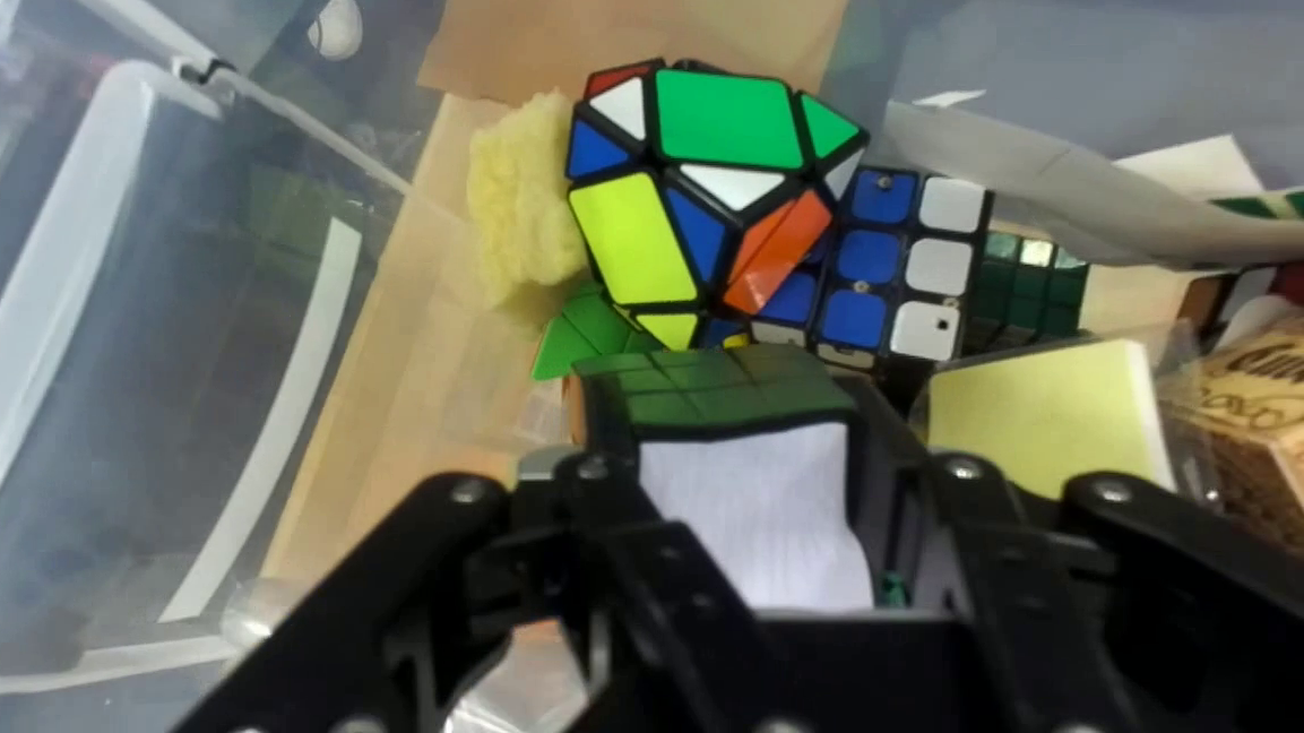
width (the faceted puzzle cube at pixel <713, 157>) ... 7 cm.
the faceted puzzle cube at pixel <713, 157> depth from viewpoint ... 20 cm.
